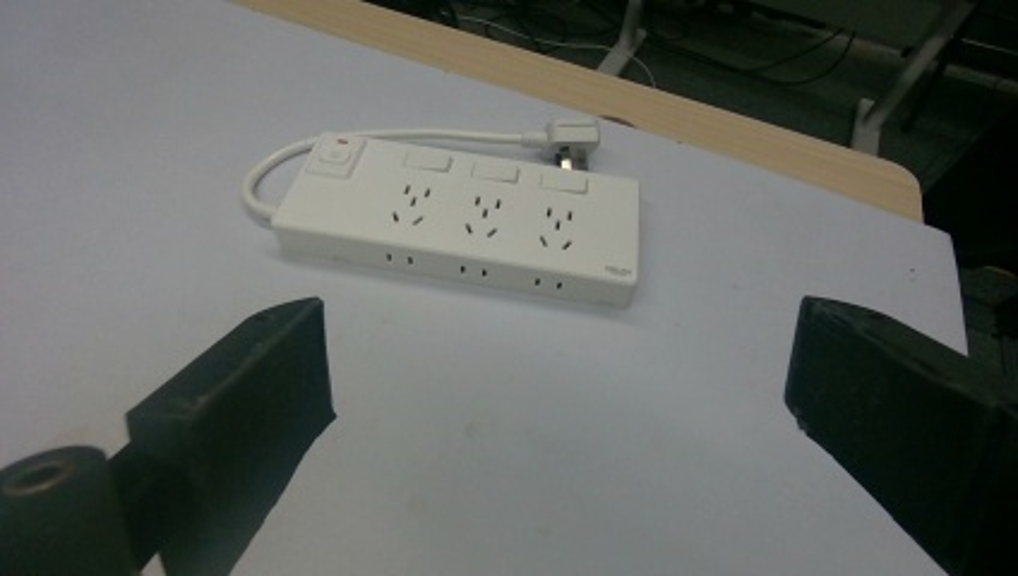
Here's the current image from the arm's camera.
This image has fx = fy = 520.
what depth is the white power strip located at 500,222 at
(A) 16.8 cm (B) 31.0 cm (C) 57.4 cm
B

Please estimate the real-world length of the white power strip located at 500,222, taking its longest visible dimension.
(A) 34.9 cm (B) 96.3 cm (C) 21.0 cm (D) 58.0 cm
C

